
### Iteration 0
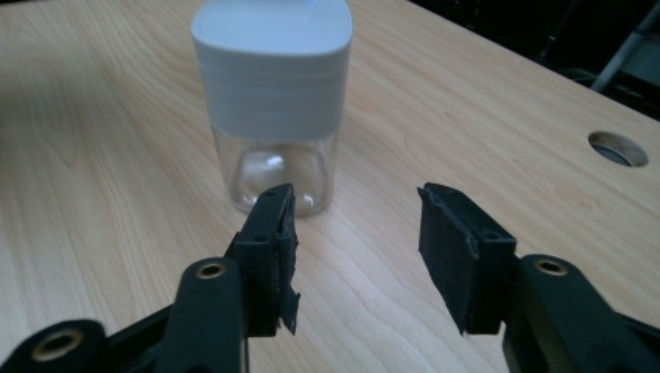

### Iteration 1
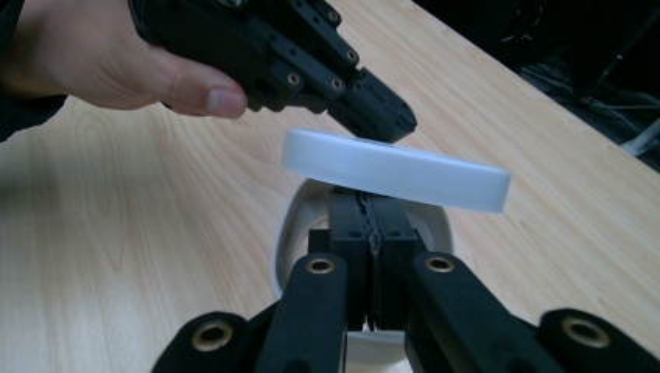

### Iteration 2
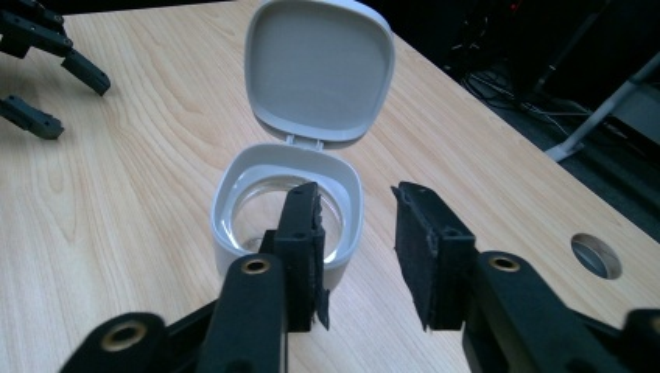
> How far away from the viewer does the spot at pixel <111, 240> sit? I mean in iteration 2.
About 24.8 cm.
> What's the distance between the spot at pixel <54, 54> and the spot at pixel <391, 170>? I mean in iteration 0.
Close to 35.3 cm.
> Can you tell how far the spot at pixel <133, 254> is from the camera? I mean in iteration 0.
It's about 20.0 cm away.
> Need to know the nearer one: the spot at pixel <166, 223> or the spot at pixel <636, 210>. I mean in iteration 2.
I'd say the spot at pixel <166, 223>.
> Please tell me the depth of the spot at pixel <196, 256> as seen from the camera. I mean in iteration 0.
It's roughly 20.3 cm from the lens.
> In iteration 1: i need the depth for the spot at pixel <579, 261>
Its depth is about 26.8 cm.
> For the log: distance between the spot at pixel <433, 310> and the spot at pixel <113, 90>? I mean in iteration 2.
About 38.2 cm apart.
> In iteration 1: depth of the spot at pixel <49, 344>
The depth is 19.6 cm.
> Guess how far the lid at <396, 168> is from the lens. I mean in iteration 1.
Roughly 9.7 cm.
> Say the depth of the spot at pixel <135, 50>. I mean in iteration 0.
Around 35.4 cm.
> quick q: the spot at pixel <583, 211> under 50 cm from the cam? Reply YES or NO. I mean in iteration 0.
YES.
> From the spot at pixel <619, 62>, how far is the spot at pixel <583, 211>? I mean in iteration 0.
Roughly 144.9 cm in a straight line.
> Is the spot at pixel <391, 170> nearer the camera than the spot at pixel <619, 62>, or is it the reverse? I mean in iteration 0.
Should be the spot at pixel <391, 170>.
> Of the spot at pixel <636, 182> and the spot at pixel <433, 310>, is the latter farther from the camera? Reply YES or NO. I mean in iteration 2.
NO.
